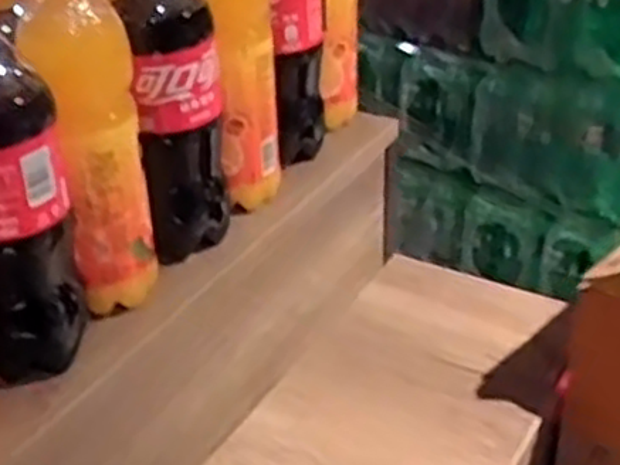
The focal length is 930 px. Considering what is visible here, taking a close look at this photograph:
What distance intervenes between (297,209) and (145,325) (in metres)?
0.29

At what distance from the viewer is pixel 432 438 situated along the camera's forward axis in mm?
1009

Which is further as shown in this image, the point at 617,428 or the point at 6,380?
the point at 617,428

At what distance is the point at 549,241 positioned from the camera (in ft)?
7.87

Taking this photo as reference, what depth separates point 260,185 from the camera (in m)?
1.00

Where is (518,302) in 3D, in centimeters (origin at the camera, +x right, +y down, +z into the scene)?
(25.7, 8.7, 121.0)

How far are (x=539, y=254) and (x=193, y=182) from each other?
1.69m

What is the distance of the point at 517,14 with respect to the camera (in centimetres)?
211.0

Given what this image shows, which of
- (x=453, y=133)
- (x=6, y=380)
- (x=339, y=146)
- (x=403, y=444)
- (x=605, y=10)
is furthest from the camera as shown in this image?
(x=453, y=133)

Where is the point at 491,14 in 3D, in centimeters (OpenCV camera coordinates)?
(40.2, -48.8, 213.9)

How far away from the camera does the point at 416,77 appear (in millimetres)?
2385

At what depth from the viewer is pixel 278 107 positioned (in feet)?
3.30

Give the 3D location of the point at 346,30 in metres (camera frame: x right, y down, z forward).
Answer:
(0.043, -0.241, 1.117)

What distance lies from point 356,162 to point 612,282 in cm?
35.1

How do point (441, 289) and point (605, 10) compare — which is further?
point (605, 10)

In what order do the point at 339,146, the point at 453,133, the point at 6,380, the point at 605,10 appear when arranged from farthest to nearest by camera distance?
the point at 453,133 > the point at 605,10 > the point at 339,146 > the point at 6,380

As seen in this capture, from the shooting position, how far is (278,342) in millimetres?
1063

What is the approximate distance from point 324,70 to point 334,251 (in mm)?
222

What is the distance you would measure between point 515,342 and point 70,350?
57.3cm

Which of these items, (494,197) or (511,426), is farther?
(494,197)

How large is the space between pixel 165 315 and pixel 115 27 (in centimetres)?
29.0

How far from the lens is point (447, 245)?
255.7 centimetres

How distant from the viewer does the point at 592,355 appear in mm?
958
